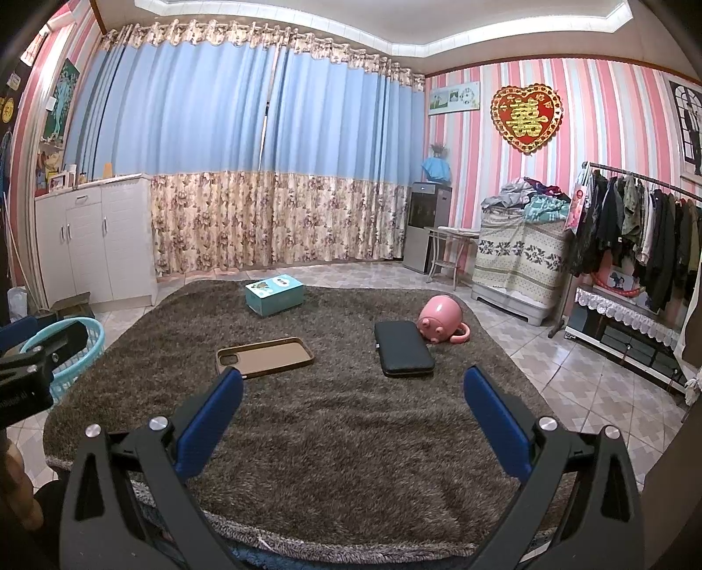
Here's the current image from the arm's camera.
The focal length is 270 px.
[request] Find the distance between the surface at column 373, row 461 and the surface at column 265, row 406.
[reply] 0.5 ft
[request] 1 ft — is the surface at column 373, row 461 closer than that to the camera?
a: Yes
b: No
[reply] a
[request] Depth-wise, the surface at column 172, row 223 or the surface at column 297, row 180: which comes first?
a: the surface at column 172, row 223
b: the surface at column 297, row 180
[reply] a
